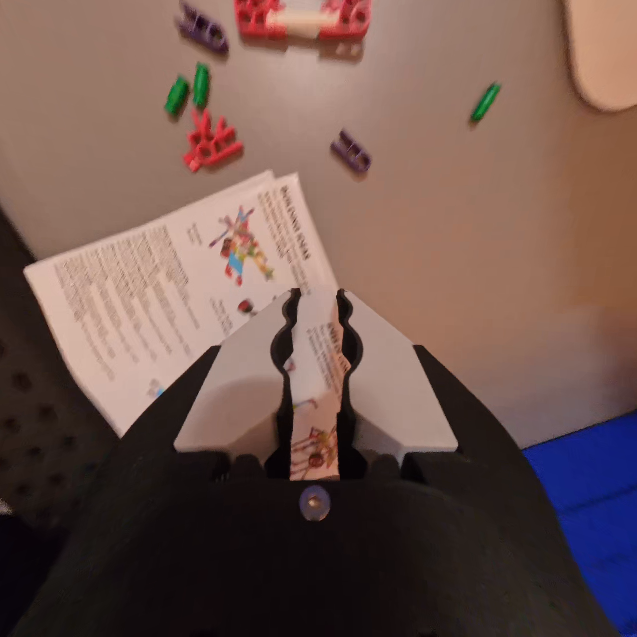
| the loose purple clip at pixel (351, 155) camera distance | 0.15 metres |
| measured depth of the red connector at pixel (210, 144) | 0.14 metres |
| Euclidean the printed instruction sheet at pixel (165, 286)–the surface at (250, 140) | 0.09 metres |
| the printed instruction sheet at pixel (165, 286) z-depth | 0.16 metres |
| the surface at (108, 401) camera depth | 0.16 metres |
| the surface at (239, 320) z-depth | 0.16 metres |
| viewer distance to the surface at (76, 137) | 0.14 metres |
| line length the loose purple clip at pixel (351, 155) to the red connector at pixel (210, 144) | 0.07 metres |
